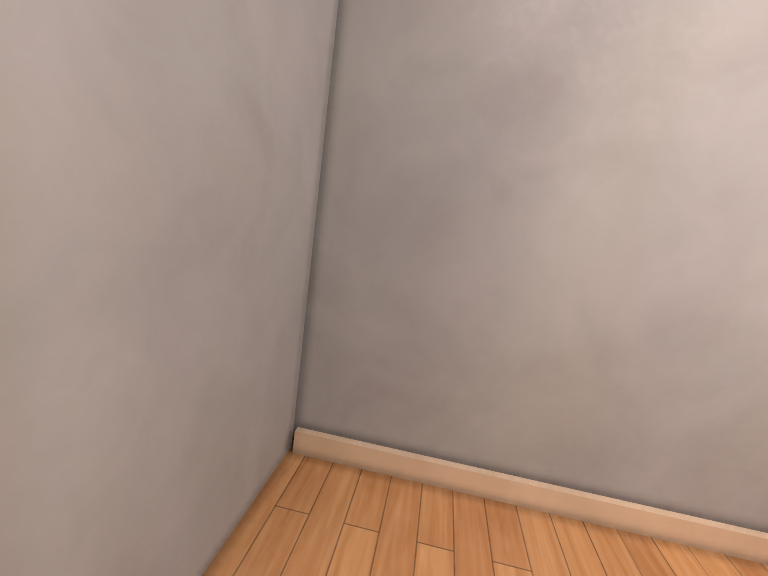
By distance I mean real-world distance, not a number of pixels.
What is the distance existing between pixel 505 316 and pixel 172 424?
981 mm

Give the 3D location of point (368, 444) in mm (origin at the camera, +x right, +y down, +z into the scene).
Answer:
(-57, 573, 1409)

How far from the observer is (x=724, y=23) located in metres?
1.043

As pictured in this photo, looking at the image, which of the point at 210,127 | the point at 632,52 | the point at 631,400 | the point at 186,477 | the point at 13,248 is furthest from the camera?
the point at 631,400

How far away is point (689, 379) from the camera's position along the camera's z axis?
121.3 cm

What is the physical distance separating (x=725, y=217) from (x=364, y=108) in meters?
1.124

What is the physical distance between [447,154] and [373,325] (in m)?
0.616

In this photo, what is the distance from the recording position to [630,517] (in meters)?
1.279

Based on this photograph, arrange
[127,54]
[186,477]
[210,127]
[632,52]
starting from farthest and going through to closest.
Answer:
[632,52] > [186,477] > [210,127] > [127,54]

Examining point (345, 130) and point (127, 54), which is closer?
point (127, 54)

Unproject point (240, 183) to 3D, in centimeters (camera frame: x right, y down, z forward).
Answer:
(-30.4, -22.1, 81.4)

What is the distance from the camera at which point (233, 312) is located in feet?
2.876

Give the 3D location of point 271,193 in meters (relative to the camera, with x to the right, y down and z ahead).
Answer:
(-0.281, -0.236, 0.962)

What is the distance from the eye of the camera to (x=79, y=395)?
51.3 centimetres

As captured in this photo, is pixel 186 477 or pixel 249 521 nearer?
pixel 186 477

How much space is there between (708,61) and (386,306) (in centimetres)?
115.5

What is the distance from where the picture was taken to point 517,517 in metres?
1.281

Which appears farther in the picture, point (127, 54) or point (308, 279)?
point (308, 279)

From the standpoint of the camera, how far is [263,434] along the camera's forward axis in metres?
1.181

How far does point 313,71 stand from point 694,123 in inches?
42.96

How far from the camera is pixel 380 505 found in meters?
1.247

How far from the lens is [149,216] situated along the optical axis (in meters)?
0.581

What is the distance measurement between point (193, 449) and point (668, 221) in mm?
1399
